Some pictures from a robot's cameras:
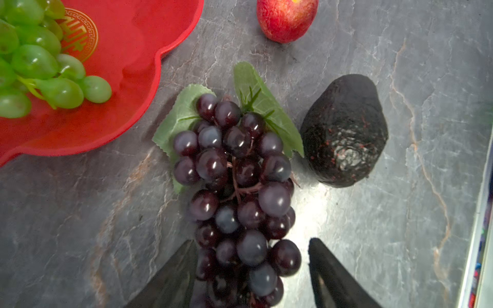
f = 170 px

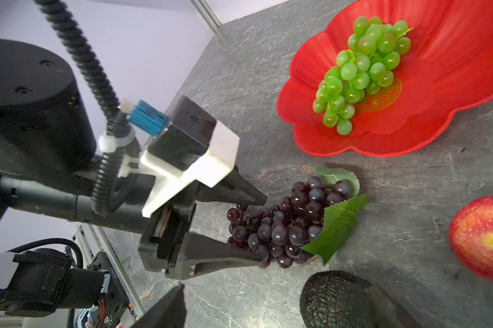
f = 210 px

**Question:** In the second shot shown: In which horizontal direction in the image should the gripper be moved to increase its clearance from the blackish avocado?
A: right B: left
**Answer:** B

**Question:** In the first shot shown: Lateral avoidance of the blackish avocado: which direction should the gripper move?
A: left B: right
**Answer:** A

